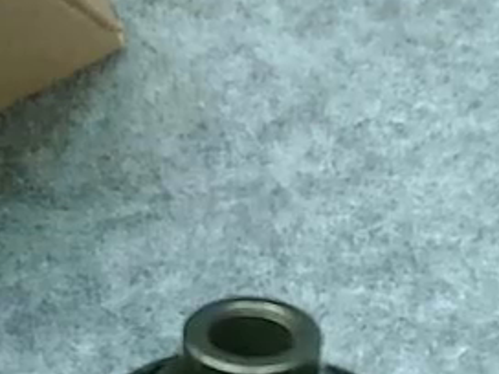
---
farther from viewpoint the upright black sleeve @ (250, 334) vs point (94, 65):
Point (94, 65)
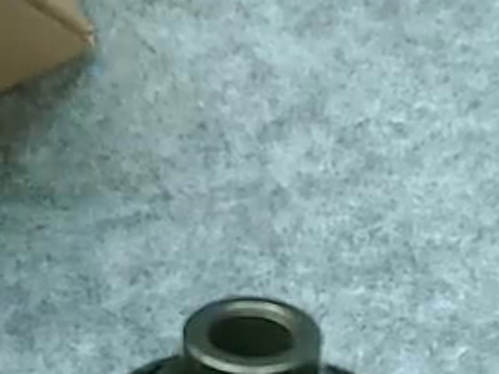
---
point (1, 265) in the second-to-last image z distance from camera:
19 cm
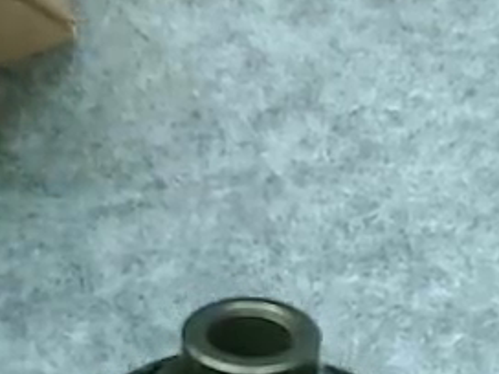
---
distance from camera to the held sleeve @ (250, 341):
12 cm
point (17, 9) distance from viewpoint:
16 cm
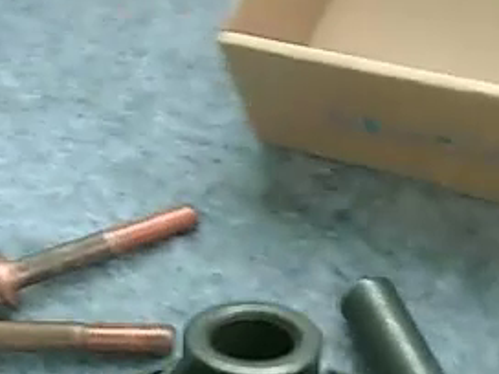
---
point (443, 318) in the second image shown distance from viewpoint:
16 cm
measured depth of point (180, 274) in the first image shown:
18 cm
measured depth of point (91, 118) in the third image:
18 cm
